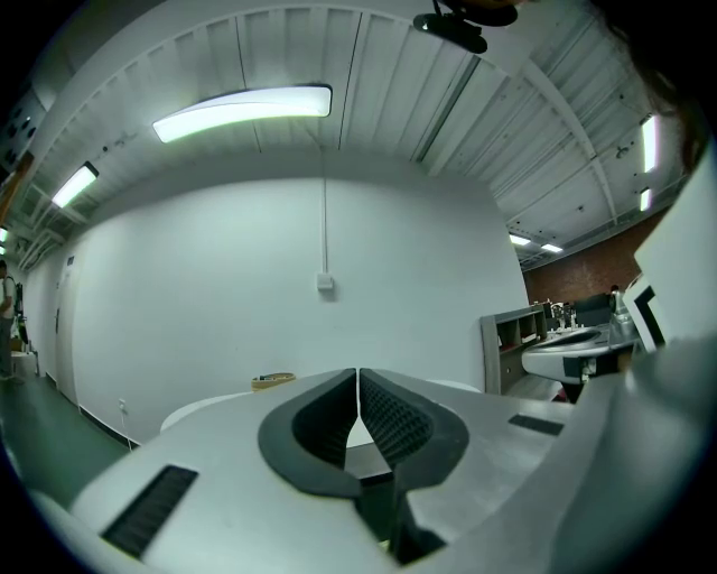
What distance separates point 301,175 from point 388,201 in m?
0.71

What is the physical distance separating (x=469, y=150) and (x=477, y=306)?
1.56 m

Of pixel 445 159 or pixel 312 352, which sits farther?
pixel 445 159

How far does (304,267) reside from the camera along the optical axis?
99.2 centimetres

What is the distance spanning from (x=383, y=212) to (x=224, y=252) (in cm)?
113.8

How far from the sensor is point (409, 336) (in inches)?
39.26

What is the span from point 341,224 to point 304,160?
2.431 ft

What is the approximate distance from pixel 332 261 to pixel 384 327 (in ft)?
1.68

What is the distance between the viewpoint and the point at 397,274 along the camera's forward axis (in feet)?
3.56

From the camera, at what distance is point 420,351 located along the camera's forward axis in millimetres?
987

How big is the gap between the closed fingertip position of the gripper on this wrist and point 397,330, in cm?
93.9

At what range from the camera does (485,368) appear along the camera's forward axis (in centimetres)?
103.2

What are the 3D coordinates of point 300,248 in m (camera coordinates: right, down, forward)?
(-0.348, -0.250, 1.018)

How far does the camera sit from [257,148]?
111.8cm

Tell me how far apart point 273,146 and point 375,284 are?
4.872 ft

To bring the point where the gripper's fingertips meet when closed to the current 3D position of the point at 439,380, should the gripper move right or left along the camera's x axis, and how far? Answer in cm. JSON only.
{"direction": "right", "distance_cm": 42.5}

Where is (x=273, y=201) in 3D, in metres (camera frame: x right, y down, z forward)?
(-0.591, -0.625, 1.070)

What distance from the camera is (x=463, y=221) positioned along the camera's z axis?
1339 mm

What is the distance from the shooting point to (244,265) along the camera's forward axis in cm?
93.4

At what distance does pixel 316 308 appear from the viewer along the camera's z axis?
3.106 ft

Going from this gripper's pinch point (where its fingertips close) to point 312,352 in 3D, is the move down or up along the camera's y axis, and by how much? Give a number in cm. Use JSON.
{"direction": "down", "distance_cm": 30.1}

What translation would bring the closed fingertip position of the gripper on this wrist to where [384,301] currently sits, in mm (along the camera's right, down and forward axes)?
(165, 25, 916)

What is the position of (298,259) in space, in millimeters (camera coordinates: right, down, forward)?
(-353, -176, 998)

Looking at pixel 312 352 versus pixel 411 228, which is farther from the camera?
pixel 411 228

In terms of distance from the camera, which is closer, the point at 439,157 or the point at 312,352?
the point at 312,352
